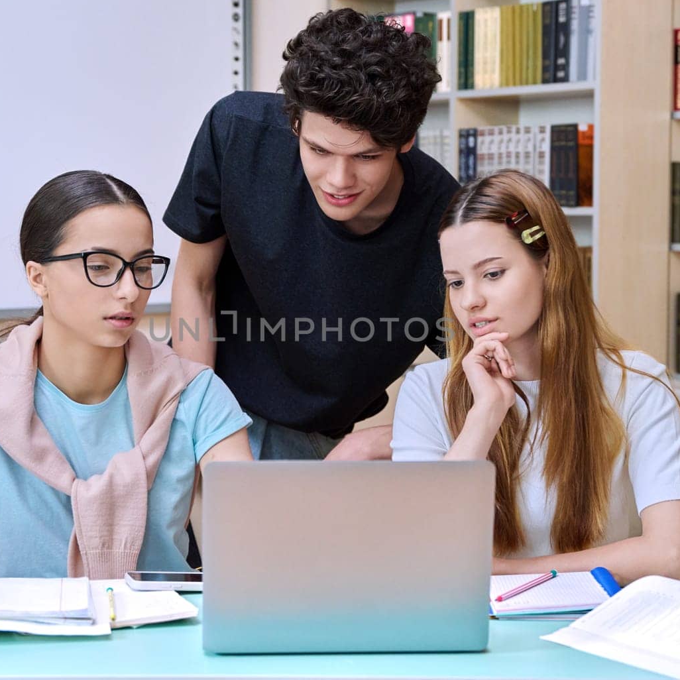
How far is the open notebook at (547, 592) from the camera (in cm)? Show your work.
Edge pixels: (491, 598), (620, 588)
Physical span ≈ 15.1 cm
Apparent span = √((620 - 491)² + (598 - 588)²) = 129 px
Focal length ≈ 1120 px
Depth = focal length × physical span / apparent span = 1120 × 15.1 / 129 = 131.1 cm
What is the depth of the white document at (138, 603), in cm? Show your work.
Edge pixels: (96, 615), (198, 609)
Physical span ≈ 11.4 cm
Apparent span = √((198 - 96)² + (615 - 609)²) = 102 px
Depth = focal length × physical span / apparent span = 1120 × 11.4 / 102 = 125.2 cm
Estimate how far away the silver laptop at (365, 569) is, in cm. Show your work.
Edge pixels: (203, 558), (492, 558)
Physical span ≈ 27.7 cm
Apparent span = 492 - 203 = 289 px
Depth = focal length × physical span / apparent span = 1120 × 27.7 / 289 = 107.3 cm
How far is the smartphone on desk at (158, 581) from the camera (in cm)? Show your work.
Edge pixels: (125, 581), (203, 581)
Physical span ≈ 9.4 cm
Apparent span = 203 - 125 = 78 px
Depth = focal length × physical span / apparent span = 1120 × 9.4 / 78 = 135.0 cm
